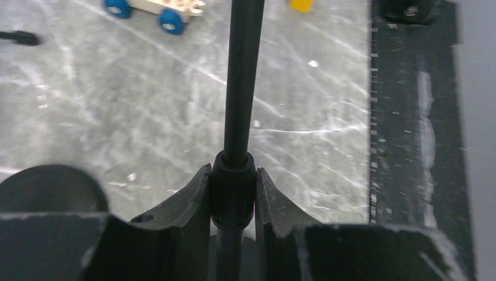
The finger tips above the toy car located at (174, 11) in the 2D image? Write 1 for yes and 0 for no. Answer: 0.
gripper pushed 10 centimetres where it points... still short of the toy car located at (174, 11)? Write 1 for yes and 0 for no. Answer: 1
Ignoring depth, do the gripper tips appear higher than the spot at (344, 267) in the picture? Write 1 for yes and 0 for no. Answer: 1.
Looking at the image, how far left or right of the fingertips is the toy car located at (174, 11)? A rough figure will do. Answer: Roughly 0.08 metres to the left.
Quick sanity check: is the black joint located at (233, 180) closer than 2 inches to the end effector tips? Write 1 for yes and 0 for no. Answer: 1
